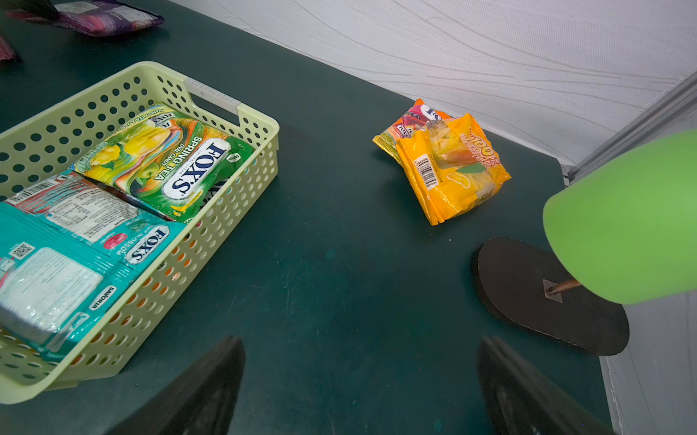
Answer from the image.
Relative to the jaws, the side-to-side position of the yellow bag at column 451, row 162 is 14.5 cm right.
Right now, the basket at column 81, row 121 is 40.0 cm from the gripper tips.
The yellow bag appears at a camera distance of 38.1 cm.
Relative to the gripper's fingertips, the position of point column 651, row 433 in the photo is lower.
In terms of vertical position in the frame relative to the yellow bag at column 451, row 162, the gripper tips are further down.
